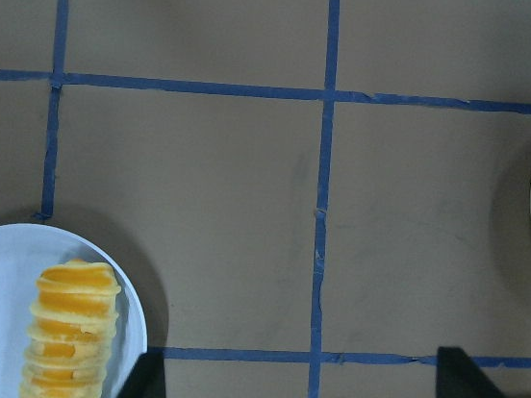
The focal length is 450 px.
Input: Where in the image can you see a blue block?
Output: I can't see the blue block here.
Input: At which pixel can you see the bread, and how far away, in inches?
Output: (65, 361), 13.4 inches
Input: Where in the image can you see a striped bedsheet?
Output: This photo doesn't show any striped bedsheet.
